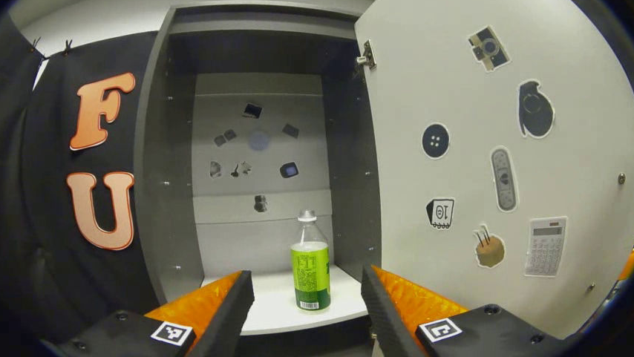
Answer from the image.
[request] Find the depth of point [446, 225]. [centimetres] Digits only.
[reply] 24
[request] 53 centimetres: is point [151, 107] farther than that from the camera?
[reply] no
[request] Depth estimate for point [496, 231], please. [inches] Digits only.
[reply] 7
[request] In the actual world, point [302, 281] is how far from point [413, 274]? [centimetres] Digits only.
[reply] 17
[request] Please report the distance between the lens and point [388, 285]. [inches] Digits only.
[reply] 5
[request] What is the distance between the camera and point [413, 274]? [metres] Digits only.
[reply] 0.29
